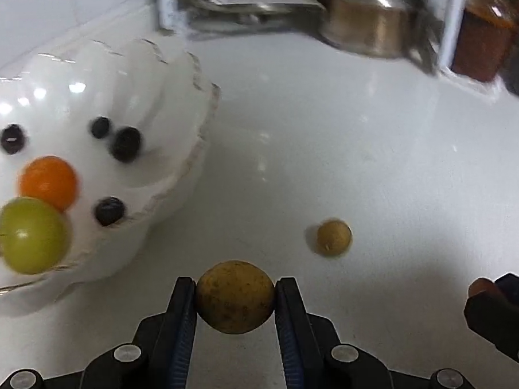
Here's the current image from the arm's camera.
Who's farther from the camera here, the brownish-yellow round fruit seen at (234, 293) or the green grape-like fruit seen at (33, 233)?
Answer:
the green grape-like fruit
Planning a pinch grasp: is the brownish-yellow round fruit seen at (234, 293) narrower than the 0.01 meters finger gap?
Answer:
no
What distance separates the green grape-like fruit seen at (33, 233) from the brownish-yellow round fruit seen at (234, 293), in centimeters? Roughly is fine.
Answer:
13 centimeters
